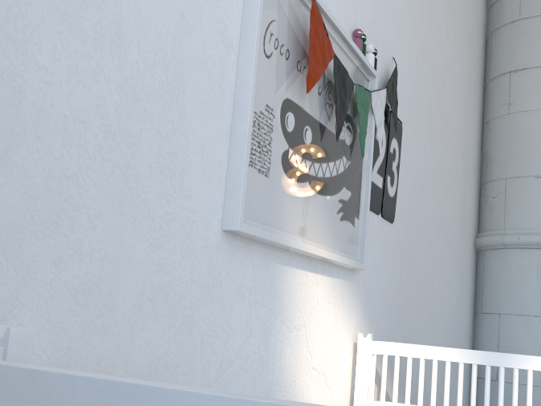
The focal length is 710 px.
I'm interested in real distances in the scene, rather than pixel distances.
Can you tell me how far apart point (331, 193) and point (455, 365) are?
6.40 ft

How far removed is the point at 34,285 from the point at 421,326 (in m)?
1.92

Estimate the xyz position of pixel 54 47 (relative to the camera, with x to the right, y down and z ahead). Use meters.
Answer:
(-0.22, -0.16, 0.74)

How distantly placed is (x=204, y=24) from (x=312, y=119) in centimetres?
40

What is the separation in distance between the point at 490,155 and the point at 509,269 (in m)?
0.61

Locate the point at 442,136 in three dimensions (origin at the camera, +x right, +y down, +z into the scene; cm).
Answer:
(67, -26, 276)

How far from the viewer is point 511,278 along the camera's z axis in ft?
11.1

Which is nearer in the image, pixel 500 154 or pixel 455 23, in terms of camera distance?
pixel 455 23

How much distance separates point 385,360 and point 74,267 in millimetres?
1144

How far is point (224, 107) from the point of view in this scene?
42.7 inches

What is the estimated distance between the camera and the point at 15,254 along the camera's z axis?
2.27 ft

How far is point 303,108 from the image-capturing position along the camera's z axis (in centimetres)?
132

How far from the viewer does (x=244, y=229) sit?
3.57ft

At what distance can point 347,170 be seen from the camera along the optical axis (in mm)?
1581

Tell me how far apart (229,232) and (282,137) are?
0.73 ft

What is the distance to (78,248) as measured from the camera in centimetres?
78

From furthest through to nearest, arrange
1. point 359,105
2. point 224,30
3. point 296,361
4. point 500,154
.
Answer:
point 500,154, point 359,105, point 296,361, point 224,30

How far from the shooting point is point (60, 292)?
2.47 ft

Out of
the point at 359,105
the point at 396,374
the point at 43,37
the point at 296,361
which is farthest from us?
the point at 396,374

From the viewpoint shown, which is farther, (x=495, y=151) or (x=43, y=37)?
(x=495, y=151)

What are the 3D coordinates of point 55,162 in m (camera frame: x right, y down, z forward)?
(-0.22, -0.04, 0.74)

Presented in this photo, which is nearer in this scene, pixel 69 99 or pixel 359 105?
pixel 69 99

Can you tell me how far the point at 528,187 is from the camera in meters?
3.42
